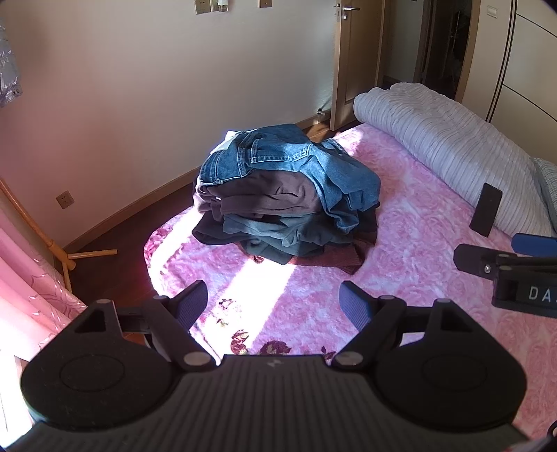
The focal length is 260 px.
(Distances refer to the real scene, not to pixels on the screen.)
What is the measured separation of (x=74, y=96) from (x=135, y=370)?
1297 mm

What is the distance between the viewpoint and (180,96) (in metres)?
1.216

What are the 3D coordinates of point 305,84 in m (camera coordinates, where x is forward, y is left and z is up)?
(1.752, -0.202, 1.056)

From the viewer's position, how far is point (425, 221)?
26.01 inches

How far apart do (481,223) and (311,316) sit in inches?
24.21

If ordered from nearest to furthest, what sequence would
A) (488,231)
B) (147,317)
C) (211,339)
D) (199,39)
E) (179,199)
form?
(147,317), (211,339), (488,231), (199,39), (179,199)

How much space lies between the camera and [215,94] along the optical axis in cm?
135.8

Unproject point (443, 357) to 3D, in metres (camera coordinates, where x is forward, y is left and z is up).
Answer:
(0.054, -0.045, -0.036)

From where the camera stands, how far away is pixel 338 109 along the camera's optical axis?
1.850 meters

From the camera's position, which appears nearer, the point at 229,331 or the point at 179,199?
the point at 229,331

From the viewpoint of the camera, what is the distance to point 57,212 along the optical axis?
1.029 meters

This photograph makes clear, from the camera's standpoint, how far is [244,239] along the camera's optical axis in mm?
500

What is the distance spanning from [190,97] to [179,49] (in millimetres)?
298

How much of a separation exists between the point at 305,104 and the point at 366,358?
6.796ft

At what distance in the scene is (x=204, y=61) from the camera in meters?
1.170

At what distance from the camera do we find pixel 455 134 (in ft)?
2.416

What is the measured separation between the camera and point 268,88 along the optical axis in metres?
1.571

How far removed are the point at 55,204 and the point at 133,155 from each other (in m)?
0.526

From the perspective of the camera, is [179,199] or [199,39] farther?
[179,199]

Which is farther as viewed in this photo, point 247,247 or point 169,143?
point 169,143

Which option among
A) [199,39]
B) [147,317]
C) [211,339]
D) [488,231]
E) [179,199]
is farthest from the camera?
[179,199]

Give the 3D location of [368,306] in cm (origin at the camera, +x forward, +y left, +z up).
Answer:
(10.0, -3.7, -3.4)

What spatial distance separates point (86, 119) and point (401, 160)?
1.365 m
